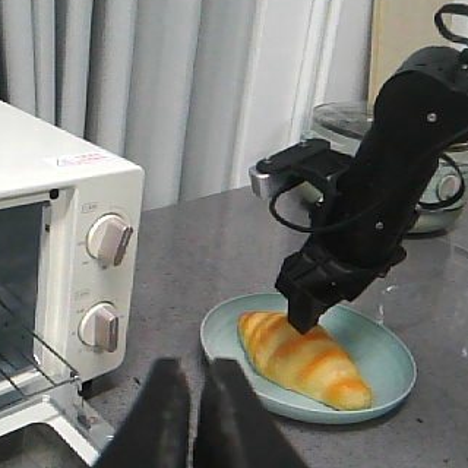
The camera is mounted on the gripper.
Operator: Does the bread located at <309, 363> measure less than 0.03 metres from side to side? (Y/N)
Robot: N
